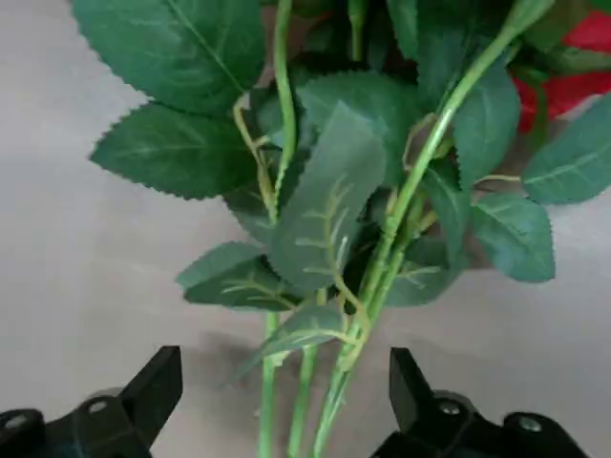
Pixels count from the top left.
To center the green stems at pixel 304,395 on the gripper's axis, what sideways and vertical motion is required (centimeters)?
right: 0.7 and down: 2.7

